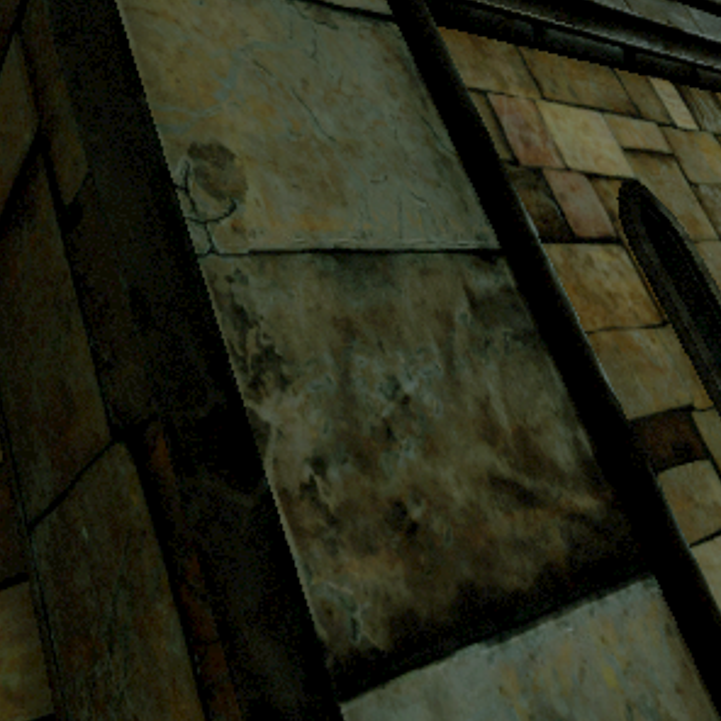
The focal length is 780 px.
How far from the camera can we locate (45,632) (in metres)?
1.47

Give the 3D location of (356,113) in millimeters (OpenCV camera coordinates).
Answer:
(-13, -423, 1332)

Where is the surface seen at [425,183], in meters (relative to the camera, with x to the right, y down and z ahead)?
(0.10, -0.30, 1.36)

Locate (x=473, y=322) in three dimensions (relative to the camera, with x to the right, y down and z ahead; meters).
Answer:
(0.17, -0.06, 1.27)

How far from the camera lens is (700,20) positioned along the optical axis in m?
3.99

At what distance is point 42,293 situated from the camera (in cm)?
134

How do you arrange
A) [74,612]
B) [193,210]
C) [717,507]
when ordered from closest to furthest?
[193,210] < [74,612] < [717,507]

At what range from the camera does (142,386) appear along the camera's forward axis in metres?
1.06

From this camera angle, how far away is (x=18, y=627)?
1510 millimetres

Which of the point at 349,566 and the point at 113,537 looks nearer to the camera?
the point at 349,566

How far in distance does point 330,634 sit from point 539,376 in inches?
23.9

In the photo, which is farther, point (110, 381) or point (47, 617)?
point (47, 617)

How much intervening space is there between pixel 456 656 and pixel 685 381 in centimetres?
196

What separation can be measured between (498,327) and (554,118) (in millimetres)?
1946

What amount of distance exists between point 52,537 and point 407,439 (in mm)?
749

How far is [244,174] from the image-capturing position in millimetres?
1106

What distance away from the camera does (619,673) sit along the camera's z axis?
1113mm

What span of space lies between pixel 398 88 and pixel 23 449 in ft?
3.29

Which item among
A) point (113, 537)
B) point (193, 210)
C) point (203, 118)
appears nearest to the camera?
point (193, 210)

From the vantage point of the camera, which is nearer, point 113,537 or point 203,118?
point 203,118

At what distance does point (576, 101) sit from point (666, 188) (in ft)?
1.67

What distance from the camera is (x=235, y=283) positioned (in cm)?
101

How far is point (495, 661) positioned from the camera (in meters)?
0.99
